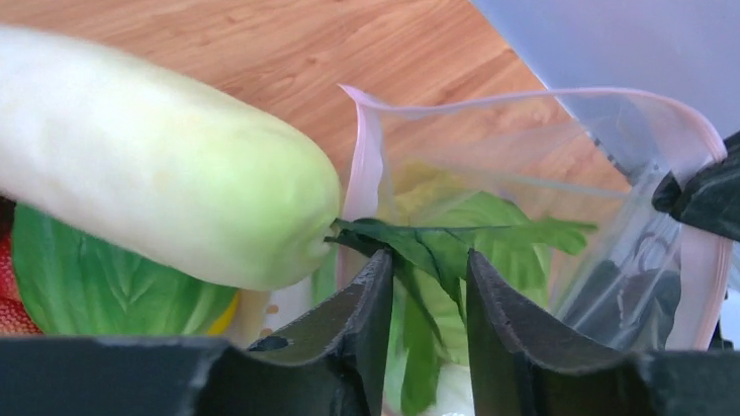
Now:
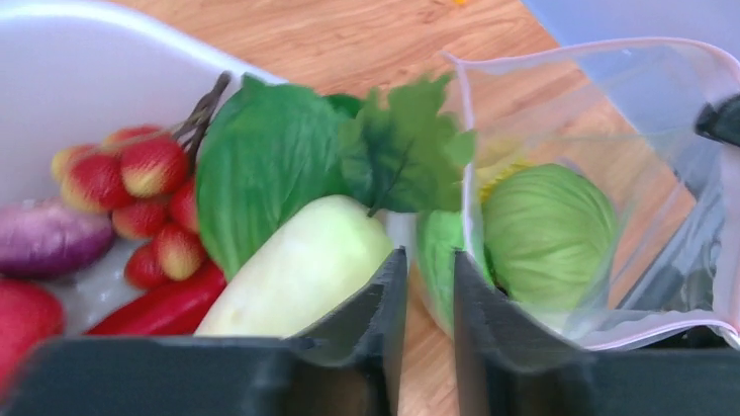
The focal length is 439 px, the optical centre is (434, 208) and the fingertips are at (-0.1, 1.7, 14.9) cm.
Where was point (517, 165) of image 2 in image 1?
[440, 188]
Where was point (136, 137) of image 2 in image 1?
out of view
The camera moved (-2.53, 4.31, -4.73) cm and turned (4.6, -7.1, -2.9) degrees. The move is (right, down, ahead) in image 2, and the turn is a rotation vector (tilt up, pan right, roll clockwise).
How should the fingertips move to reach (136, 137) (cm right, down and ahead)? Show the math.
Same point in image 1: out of view, so can't triangulate
Estimated depth ~ 27.9 cm
Right of the camera ~ -19.2 cm
Down from the camera ~ -4.6 cm
From the fingertips = (right, down, depth) - fingertips = (-19.2, -4.6, 27.9) - (-0.1, 1.7, 14.9) = (-19.1, -6.3, 13.0) cm
Would the fingertips close on that exact spot? no
